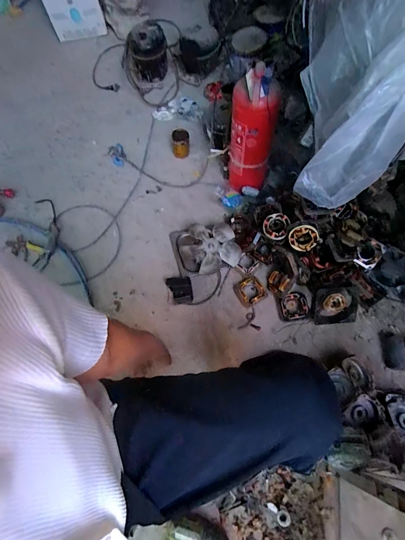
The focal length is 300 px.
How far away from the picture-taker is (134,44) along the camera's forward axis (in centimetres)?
121.3

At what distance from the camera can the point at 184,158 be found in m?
1.181

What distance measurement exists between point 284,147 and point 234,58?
0.446 metres

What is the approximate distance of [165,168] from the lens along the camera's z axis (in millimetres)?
1185

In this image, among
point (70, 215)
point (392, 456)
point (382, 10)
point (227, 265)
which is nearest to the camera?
point (382, 10)

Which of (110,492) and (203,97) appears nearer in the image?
(110,492)

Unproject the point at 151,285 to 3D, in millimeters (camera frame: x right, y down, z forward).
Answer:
(-159, 50, 958)

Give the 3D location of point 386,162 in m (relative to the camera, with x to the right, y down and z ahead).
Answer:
(0.290, -0.170, 0.482)

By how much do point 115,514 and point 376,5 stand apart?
2.437 ft

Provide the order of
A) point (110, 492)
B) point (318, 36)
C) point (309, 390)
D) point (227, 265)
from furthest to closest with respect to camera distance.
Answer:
1. point (227, 265)
2. point (318, 36)
3. point (309, 390)
4. point (110, 492)

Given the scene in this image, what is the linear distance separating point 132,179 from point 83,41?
0.936 m

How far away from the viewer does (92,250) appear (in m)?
1.018

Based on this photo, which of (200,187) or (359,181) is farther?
(200,187)

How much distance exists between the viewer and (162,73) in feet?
4.260

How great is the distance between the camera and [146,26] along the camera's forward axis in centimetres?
124.8

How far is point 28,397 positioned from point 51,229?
96.2 centimetres

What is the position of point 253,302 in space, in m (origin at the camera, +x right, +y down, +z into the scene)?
(0.157, 0.100, 0.931)

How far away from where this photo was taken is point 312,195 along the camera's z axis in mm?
538

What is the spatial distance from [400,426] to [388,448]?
0.061 metres

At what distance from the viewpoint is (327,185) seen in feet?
1.729

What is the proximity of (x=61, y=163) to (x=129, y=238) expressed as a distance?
1.777 ft

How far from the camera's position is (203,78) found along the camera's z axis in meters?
1.413

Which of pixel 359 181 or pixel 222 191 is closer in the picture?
pixel 359 181
